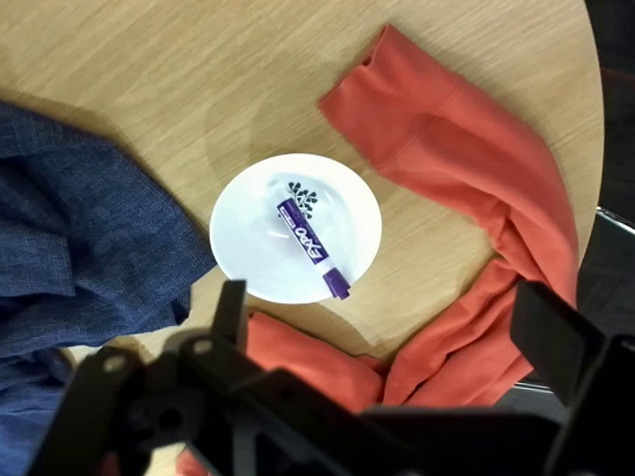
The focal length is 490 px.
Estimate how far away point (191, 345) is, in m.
0.115
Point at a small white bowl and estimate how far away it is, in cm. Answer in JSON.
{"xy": [259, 253], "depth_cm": 47.4}
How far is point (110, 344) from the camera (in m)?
0.564
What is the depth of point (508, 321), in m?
0.545
